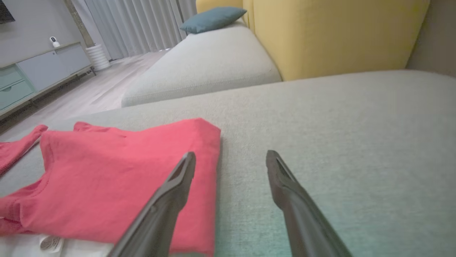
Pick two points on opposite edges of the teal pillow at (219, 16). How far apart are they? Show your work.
Real span ≈ 53.1 cm
Endpoints: (184, 30), (243, 8)
Span in pixels = √((243 − 184)² + (30 − 8)²) = 63 px
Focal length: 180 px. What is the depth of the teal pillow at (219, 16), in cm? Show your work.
Distance from the camera = focal length × real span ÷ span in pixels = 180 × 53.1 ÷ 63 = 151.7 cm
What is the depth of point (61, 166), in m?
0.177
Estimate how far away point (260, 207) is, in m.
0.149
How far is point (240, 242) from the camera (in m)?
0.133
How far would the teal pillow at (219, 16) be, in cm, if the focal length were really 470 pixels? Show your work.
Distance from the camera = focal length × real span ÷ span in pixels = 470 × 53.1 ÷ 63 = 396.1 cm
